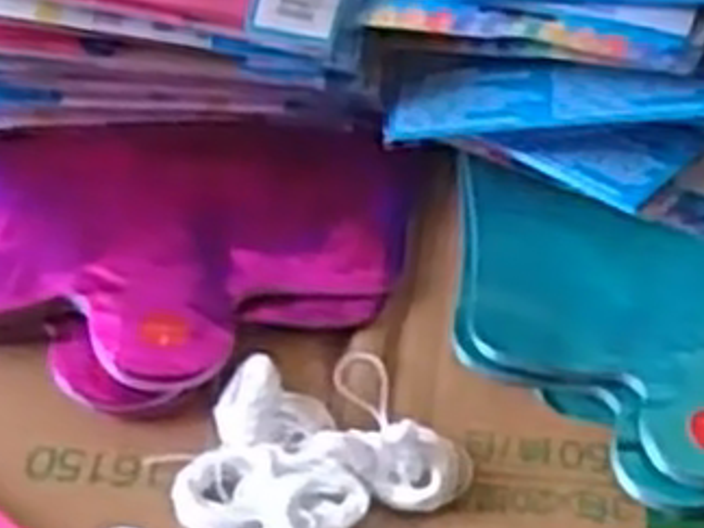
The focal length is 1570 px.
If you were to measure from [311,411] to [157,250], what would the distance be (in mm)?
84

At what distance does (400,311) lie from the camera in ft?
1.729

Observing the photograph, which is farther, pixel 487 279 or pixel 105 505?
pixel 487 279

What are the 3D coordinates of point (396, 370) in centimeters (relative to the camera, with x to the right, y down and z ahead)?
(1.5, 3.4, 50.9)

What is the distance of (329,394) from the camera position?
502mm

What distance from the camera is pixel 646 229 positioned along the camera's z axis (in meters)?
0.529

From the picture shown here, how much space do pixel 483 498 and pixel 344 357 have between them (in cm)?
7.0

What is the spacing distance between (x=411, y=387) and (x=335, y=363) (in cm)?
2.7

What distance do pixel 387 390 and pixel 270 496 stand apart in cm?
5.6

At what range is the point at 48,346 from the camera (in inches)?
19.93

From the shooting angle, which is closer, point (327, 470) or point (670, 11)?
point (327, 470)

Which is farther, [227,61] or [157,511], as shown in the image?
[227,61]

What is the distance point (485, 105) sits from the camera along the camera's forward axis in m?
0.544

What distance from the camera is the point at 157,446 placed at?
48.9 centimetres

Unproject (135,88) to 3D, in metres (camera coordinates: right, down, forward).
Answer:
(-0.075, -0.061, 0.548)

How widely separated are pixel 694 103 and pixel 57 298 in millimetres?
223

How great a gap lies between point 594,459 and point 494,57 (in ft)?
0.485

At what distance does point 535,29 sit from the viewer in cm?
52.4

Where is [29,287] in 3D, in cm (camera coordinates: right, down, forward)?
(-10.5, 0.8, 51.8)

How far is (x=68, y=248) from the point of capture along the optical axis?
20.82 inches

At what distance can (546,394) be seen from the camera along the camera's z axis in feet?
1.633
